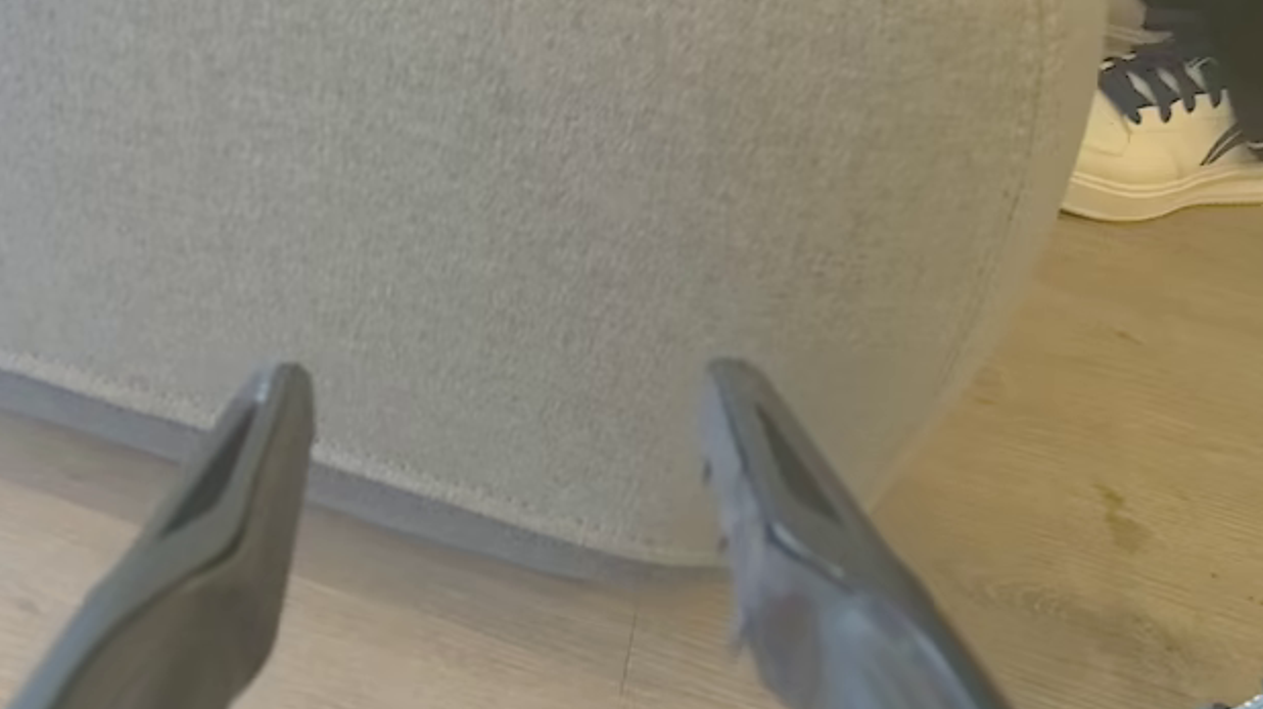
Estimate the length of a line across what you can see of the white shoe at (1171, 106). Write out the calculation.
Physical span ≈ 12.7 cm
Endpoints: (1162, 38), (1186, 207)
Span in the image = √((1186 − 1162)² + (207 − 38)²) = 171 px
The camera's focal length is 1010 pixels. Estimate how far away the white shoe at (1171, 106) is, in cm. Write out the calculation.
Depth = focal length × physical span ÷ span in the image = 1010 × 12.7 ÷ 171 = 75.0 cm
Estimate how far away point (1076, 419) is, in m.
0.587
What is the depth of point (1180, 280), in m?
0.697
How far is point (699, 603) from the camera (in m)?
0.467
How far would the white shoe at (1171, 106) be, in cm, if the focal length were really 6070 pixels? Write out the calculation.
Depth = focal length × physical span ÷ span in the image = 6070 × 12.7 ÷ 171 = 450.8 cm
